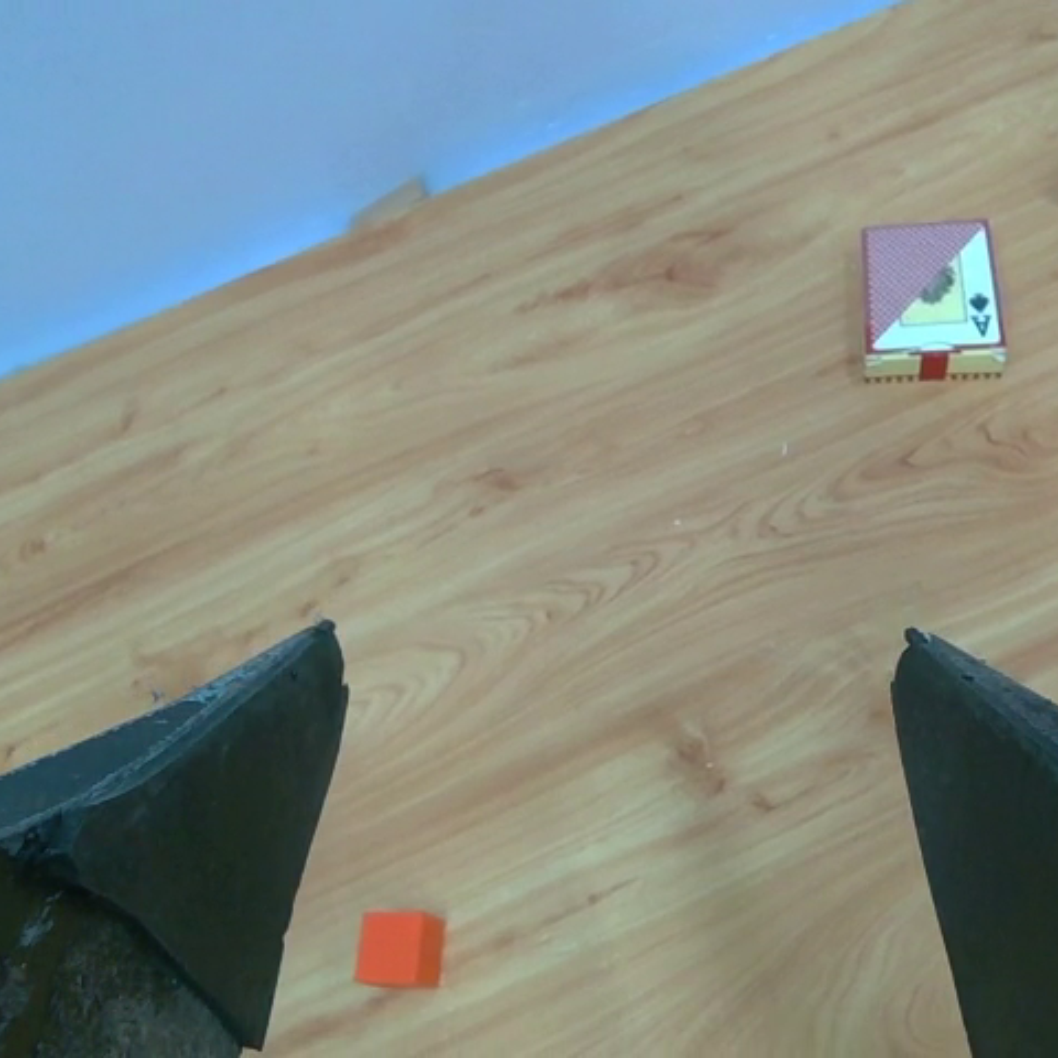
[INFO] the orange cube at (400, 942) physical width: 31 mm.
